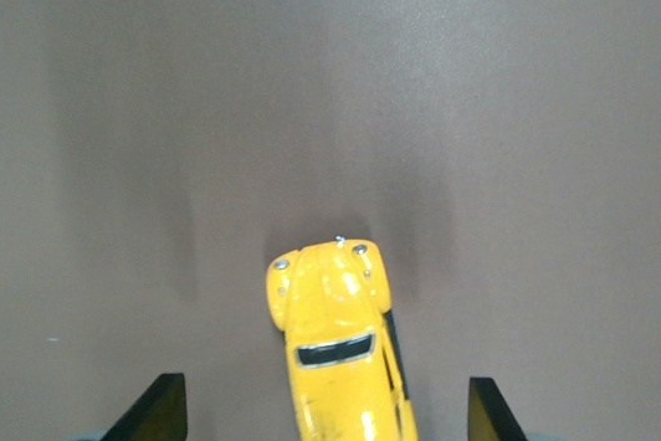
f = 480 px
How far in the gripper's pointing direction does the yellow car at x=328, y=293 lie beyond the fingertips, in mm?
17 mm from the fingertips.
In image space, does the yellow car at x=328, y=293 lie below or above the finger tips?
In the image, the yellow car at x=328, y=293 is above the finger tips.
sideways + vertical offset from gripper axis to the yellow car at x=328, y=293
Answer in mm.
It's 2 mm left and 28 mm up.
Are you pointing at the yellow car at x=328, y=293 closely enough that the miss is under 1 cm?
Nope
